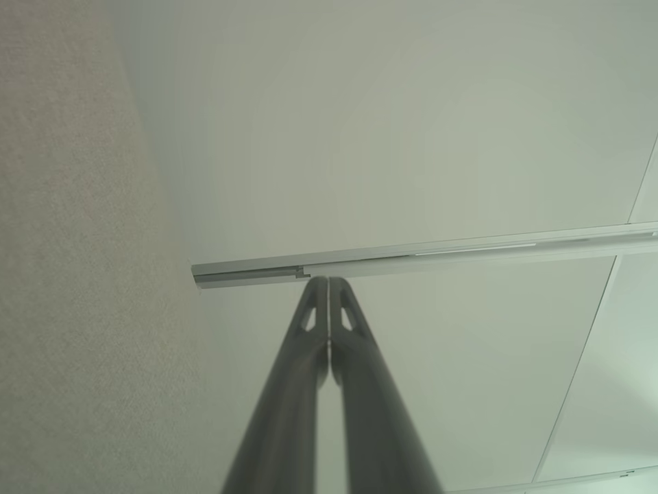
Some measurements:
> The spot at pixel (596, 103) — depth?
25.5 inches.
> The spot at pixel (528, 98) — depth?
25.0 inches.
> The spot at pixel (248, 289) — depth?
30.0 inches.
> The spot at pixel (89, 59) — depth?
9.8 inches.
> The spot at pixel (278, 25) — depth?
21.9 inches.
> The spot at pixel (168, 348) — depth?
12.1 inches.
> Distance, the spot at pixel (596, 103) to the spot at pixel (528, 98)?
5.8 inches.
